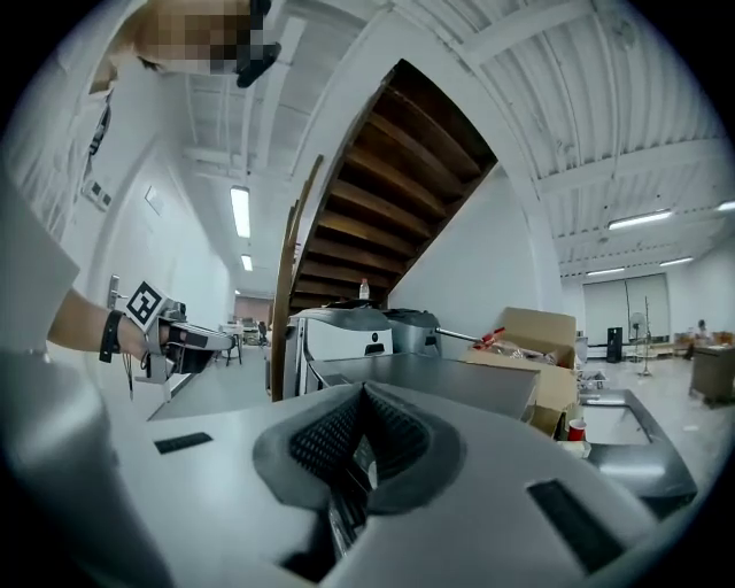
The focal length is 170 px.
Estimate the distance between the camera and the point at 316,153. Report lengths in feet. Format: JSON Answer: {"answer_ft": 3.7}
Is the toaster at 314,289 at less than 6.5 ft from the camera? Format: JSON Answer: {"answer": null}
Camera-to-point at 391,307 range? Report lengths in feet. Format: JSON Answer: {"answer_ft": 7.3}
